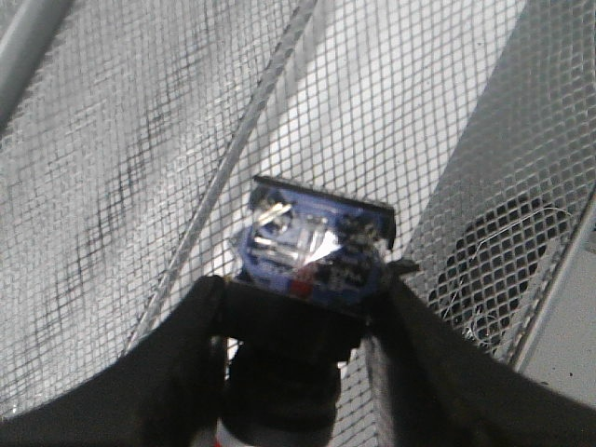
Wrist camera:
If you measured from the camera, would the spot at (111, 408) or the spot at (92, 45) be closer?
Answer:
the spot at (111, 408)
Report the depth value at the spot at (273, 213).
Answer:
4.1 inches
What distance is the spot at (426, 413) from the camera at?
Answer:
2.9 inches
